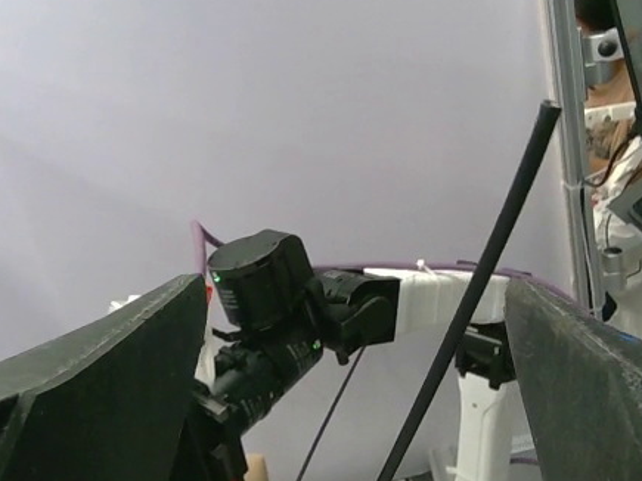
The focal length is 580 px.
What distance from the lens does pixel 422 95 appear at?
800mm

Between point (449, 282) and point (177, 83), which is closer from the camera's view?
point (449, 282)

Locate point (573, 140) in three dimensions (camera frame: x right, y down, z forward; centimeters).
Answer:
(36.0, -14.2, 79.8)

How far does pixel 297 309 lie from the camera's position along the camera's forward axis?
0.45 metres

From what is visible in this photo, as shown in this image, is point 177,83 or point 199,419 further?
point 177,83

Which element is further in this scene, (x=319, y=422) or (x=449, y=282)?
(x=319, y=422)

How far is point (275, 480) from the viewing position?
1036 millimetres

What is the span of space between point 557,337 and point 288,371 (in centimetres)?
35.3

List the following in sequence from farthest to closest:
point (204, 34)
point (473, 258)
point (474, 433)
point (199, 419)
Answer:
1. point (473, 258)
2. point (204, 34)
3. point (474, 433)
4. point (199, 419)

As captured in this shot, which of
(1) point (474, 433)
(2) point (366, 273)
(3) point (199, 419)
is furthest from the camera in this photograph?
(1) point (474, 433)

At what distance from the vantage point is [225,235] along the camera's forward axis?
0.86m

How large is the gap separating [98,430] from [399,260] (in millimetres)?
810

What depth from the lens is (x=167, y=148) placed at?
80.9cm

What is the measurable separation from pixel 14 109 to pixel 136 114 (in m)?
0.16

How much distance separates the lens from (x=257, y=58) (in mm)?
770

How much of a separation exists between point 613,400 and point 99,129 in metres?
0.81

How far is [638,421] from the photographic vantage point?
7.7 centimetres

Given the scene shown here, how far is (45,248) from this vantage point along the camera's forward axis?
864 mm

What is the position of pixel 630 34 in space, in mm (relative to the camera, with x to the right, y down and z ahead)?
(362, -241, 641)

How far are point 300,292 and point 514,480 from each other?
67.8 cm

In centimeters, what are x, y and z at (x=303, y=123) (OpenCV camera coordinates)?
(-2.4, -16.4, 80.5)

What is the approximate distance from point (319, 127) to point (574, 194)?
385mm

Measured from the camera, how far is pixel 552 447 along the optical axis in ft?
0.37
